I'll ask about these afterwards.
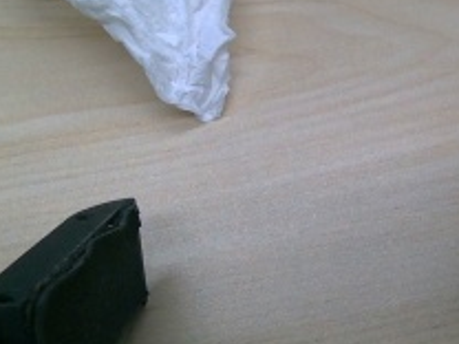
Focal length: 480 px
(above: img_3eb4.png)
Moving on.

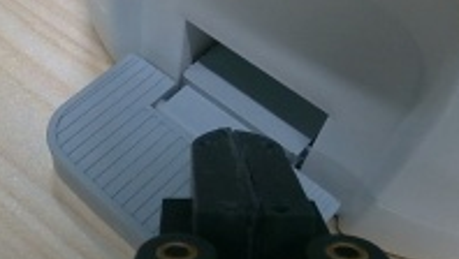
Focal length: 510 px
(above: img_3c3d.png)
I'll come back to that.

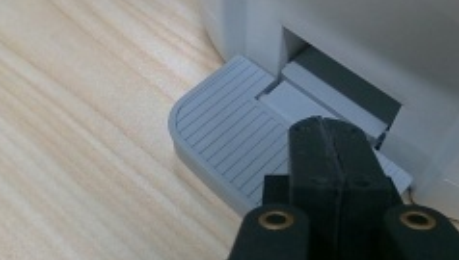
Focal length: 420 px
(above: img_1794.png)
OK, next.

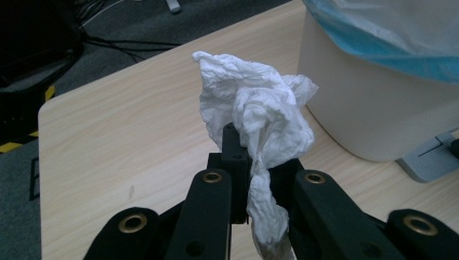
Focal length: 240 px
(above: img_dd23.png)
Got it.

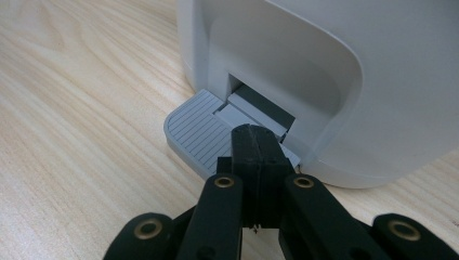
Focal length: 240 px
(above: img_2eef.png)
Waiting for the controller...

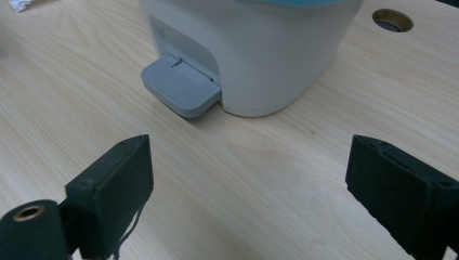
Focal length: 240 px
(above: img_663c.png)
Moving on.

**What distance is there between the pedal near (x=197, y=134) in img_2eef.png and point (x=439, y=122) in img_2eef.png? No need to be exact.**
About 4 in.

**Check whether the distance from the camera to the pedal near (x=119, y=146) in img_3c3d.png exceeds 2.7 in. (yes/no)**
Yes.

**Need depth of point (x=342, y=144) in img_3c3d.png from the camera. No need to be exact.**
About 4 in.

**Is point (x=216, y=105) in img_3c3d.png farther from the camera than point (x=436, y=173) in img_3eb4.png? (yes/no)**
Yes.

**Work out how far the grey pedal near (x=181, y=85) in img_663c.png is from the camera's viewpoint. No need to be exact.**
About 8 in.

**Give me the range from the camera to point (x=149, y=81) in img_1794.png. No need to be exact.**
About 6 in.

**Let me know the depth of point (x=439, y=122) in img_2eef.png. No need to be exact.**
About 3 in.

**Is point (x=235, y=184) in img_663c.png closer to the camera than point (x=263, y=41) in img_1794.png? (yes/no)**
No.

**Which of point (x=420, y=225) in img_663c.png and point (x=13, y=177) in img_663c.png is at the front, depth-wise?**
Point (x=420, y=225) in img_663c.png.

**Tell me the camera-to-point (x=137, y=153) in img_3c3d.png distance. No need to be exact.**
About 5 in.

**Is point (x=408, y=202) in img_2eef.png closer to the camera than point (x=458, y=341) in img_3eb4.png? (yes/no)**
No.

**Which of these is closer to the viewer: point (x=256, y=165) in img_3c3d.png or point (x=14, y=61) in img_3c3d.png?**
Point (x=256, y=165) in img_3c3d.png.

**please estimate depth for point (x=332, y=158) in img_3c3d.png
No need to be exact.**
About 4 in.

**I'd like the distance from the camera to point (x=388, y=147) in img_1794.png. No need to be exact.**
About 4 in.

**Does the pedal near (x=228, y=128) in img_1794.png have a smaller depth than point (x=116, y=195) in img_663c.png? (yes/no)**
No.

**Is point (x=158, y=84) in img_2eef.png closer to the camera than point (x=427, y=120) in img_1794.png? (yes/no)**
No.

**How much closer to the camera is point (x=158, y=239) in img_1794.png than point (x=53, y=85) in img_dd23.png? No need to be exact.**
46 in.

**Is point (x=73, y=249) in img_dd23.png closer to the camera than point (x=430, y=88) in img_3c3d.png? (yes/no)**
No.

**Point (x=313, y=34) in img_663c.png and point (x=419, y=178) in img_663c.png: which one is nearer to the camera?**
Point (x=419, y=178) in img_663c.png.

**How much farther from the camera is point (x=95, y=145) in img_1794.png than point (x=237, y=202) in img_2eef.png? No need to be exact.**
3 in.

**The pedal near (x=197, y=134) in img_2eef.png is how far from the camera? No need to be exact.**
About 5 in.

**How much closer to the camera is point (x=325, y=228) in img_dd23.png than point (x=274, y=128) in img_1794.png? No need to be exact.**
3 in.

